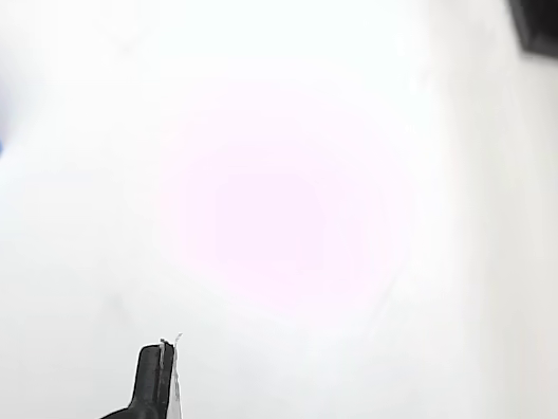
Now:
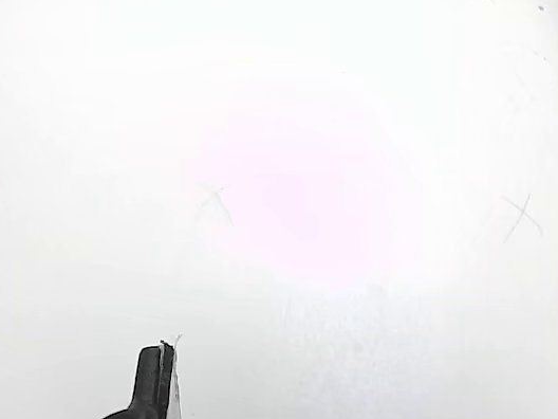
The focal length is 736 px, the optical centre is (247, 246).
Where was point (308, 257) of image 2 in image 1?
[192, 346]
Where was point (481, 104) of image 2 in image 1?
[351, 192]
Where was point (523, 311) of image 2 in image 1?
[386, 380]
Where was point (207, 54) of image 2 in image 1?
[104, 166]
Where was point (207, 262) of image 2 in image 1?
[109, 355]
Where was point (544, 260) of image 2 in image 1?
[407, 333]
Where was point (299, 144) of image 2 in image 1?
[183, 246]
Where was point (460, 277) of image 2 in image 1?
[326, 355]
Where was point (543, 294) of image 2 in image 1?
[406, 364]
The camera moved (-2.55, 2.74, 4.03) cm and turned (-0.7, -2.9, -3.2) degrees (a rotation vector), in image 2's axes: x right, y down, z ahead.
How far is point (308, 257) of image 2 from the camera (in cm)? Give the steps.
In image 1: (192, 346)
Lens distortion: small
Corrected for the turn = (192, 346) rotated by (0.7, 2.9, 3.2) degrees = (224, 334)
Disparity in x = 224 − 308 = -84 px
Pixels from centre = 224 − 247 = -23 px
Depth = (focal length × move right − pixels from centre × move ahead) / disparity = (736 × (-2.55) − (-23) × 4.03) / (-84) = (-1876.8 − (-92.69)) / (-84) = -1784.11 / (-84) = 21.2 cm
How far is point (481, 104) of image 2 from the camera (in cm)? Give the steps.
In image 1: (351, 192)
Lens distortion: too large to triangulate
Estimated depth ≈ 23.6 cm
